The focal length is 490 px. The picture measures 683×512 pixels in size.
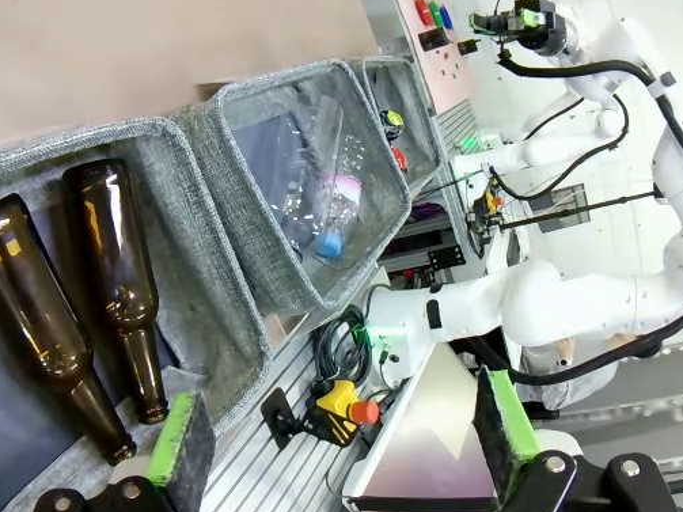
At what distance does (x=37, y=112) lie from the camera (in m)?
0.316

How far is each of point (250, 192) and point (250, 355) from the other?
0.135m

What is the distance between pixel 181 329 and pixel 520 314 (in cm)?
61.5

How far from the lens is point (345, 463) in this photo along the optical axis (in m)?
0.847

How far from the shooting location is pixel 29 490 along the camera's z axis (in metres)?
0.253

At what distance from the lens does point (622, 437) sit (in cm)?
277.3

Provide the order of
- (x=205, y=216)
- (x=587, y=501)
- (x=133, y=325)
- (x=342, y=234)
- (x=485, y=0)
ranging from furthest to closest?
(x=485, y=0)
(x=342, y=234)
(x=205, y=216)
(x=133, y=325)
(x=587, y=501)

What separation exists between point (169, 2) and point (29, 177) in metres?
0.277

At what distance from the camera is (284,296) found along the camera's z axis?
0.433 m

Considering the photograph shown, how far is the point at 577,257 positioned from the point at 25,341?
3.563 m

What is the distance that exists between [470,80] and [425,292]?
2.007 m

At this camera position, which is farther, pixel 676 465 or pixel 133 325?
pixel 676 465

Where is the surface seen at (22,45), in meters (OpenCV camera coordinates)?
(-0.249, -0.168, 0.304)

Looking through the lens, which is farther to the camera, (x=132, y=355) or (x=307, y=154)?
(x=307, y=154)

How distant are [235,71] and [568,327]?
0.665 metres

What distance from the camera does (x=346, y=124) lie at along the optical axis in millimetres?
646

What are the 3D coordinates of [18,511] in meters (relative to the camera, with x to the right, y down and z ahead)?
(-0.209, 0.166, 0.240)

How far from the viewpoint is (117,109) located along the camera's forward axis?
1.271ft

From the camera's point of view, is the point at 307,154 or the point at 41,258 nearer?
the point at 41,258

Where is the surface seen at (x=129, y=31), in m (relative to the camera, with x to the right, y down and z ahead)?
(-0.202, -0.217, 0.410)

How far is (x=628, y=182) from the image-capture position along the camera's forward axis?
9.395ft

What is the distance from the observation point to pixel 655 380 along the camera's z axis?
307.7cm

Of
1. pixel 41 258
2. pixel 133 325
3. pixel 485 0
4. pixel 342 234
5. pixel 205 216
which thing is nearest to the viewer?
pixel 41 258
